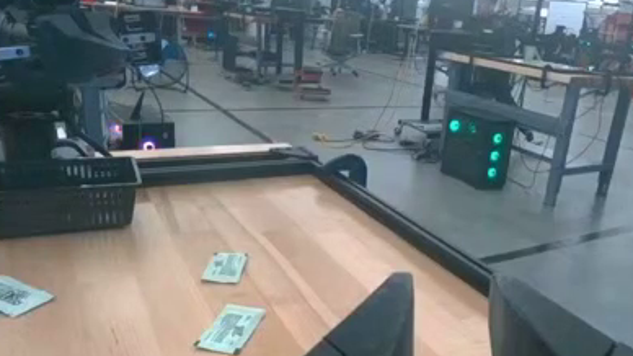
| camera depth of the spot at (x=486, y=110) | 135.3 inches |
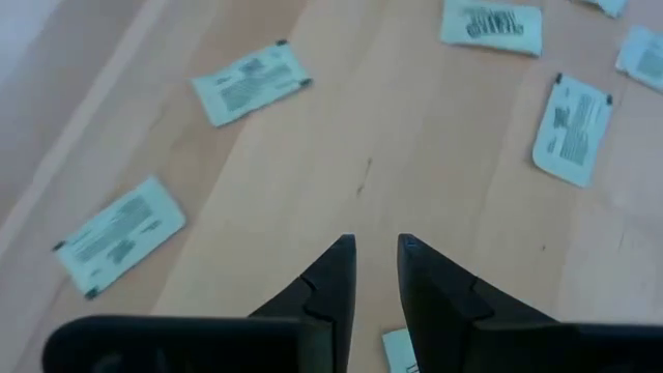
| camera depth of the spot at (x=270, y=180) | 7.3 inches |
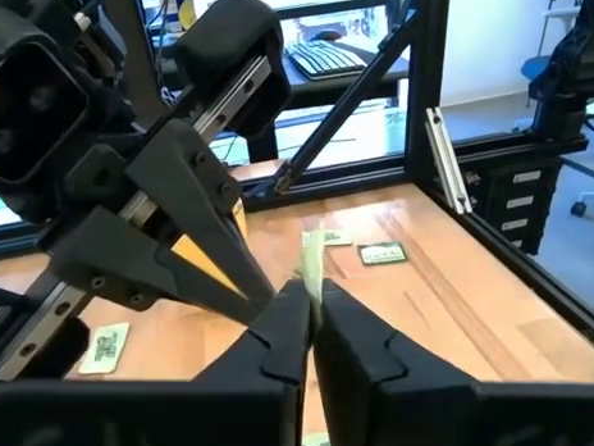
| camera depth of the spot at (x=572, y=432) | 1.4 inches |
